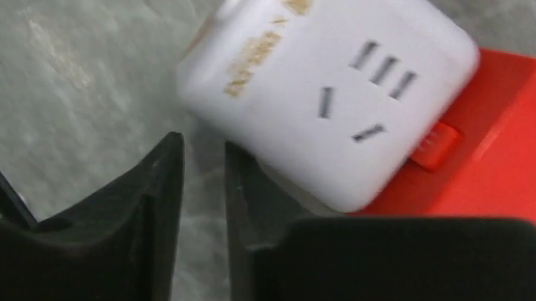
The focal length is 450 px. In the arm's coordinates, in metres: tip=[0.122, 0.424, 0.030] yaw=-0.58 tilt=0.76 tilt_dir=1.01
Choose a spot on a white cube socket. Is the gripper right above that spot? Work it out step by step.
White cube socket: pixel (326, 67)
Where the gripper would land: (205, 131)
Offset right in the image ≈ 0.031 m
Offset up in the image ≈ 0.027 m
Image right, in the arm's axes = (cos(yaw), sin(yaw)) = (cos(-0.58), sin(-0.58)) = (0.836, -0.548)
Image up, in the arm's axes = (-sin(yaw), cos(yaw)) = (0.548, 0.836)
Move = offset right · image right + offset up · image up = 0.031 · (0.836, -0.548) + 0.027 · (0.548, 0.836) = (0.041, 0.006) m
New position = tip + move = (0.122, 0.424) + (0.041, 0.006) = (0.163, 0.430) m
Distance to move = √(0.041² + 0.006²) = 0.041 m
Lined up (within 0.02 m)? 0.041 ≥ 0.02, so no
